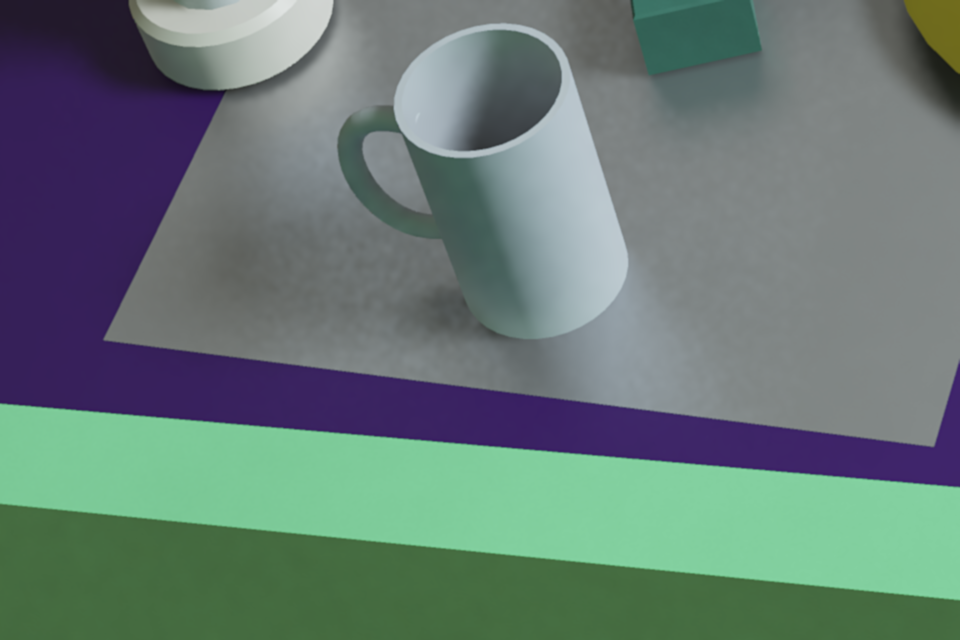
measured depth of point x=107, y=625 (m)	0.523
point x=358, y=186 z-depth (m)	1.168
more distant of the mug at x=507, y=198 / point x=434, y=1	point x=434, y=1
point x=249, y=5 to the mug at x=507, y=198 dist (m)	0.222
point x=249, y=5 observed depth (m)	1.276
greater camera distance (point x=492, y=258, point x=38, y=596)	point x=492, y=258
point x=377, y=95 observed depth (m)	1.274
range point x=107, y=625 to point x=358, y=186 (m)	0.653
